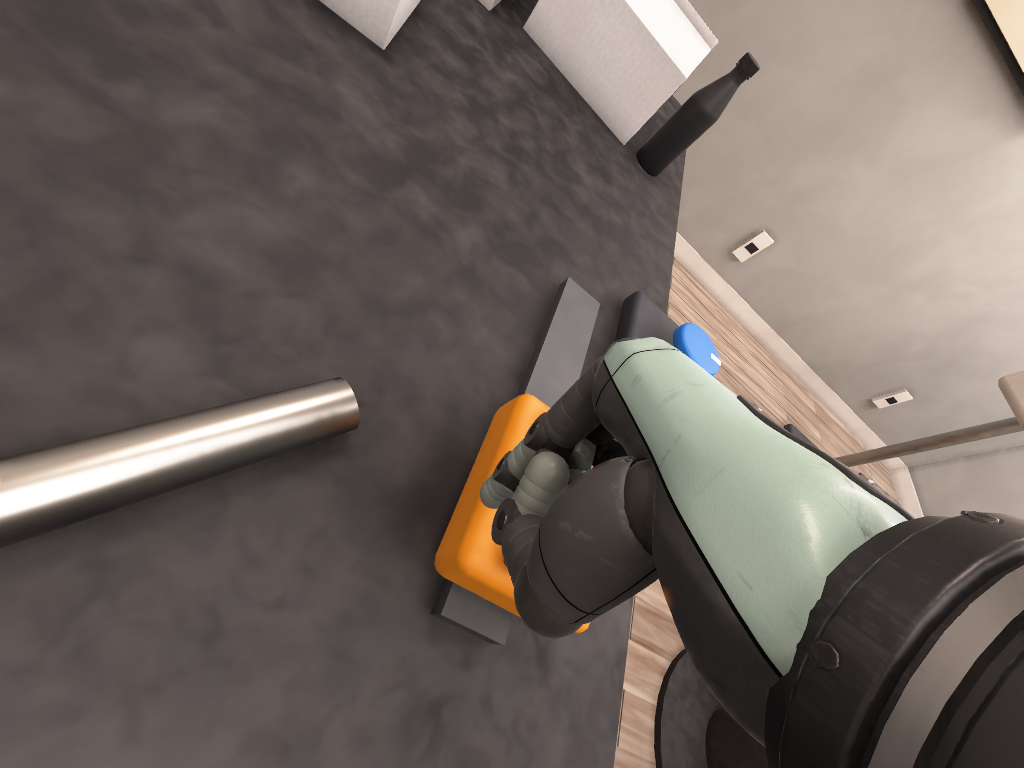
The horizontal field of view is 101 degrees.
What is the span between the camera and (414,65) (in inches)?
19.50

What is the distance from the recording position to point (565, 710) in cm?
29.4

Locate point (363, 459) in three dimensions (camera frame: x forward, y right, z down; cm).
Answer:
(28.3, -10.0, 5.1)

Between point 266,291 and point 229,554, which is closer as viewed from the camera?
point 229,554

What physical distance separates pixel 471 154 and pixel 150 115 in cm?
29.6

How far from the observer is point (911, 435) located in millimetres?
3300

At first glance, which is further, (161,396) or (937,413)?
(937,413)

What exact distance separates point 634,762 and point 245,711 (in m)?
1.473

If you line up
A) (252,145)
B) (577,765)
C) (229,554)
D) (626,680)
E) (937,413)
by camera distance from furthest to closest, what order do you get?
(937,413) → (626,680) → (252,145) → (577,765) → (229,554)

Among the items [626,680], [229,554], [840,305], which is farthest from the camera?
[840,305]

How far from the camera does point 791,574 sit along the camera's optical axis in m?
0.062

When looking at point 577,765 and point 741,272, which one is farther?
point 741,272

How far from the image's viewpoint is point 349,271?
334mm

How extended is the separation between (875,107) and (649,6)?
6.885 feet

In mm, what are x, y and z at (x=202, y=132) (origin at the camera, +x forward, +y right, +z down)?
(309, -228, -185)

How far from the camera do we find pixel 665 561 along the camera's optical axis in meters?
0.080

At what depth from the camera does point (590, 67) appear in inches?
28.17

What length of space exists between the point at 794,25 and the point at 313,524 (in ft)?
8.823

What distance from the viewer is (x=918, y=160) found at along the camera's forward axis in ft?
6.779

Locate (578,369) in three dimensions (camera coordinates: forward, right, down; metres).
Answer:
(0.423, 0.067, -0.015)

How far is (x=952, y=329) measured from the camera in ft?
8.565

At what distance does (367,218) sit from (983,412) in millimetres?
4337

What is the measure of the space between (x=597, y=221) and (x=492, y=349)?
0.325 metres
